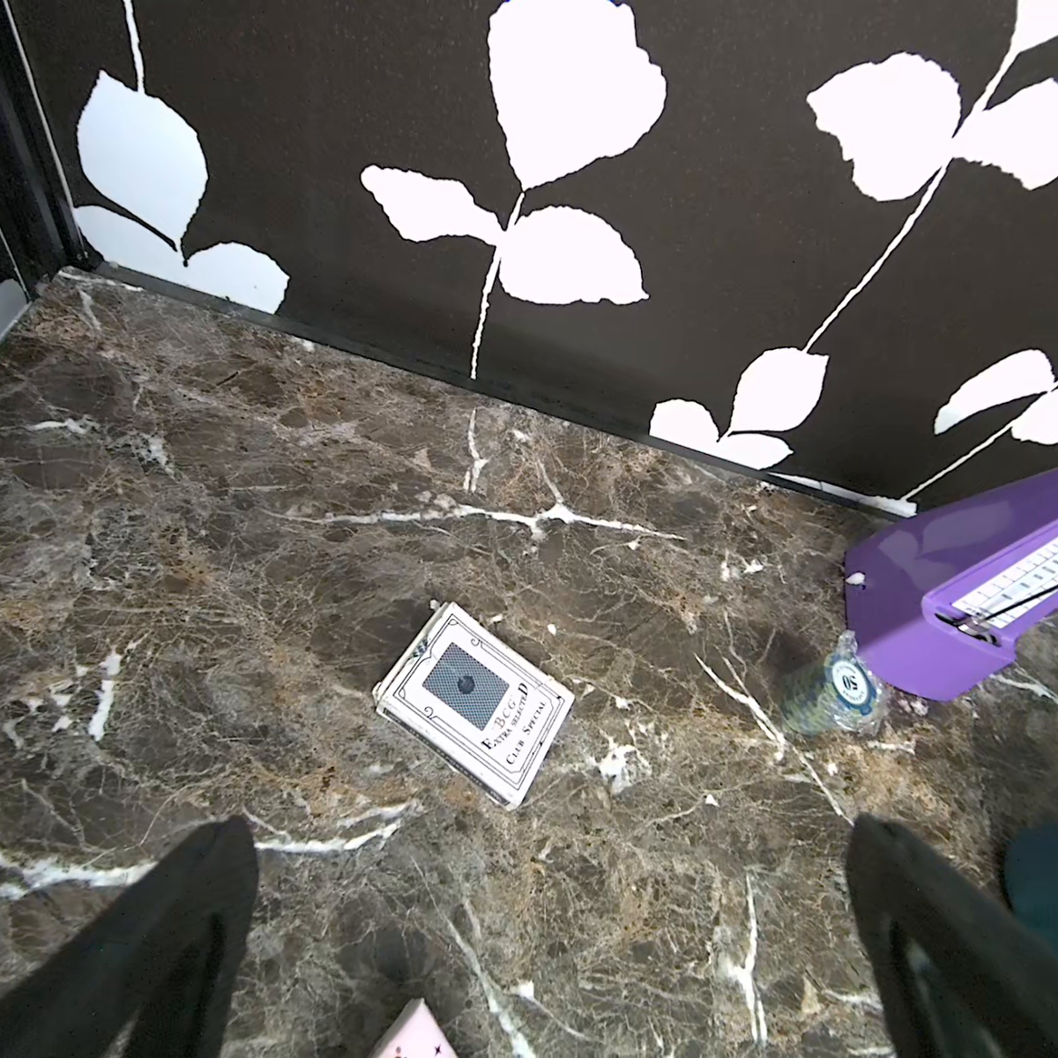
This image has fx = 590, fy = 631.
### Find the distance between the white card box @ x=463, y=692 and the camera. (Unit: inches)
The depth is 12.7 in.

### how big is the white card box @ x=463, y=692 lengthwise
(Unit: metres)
About 0.091 m.

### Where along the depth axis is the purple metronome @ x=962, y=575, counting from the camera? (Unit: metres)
Maybe 0.401 m.

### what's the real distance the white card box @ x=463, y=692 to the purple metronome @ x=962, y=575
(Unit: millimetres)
About 337 mm, straight-line.

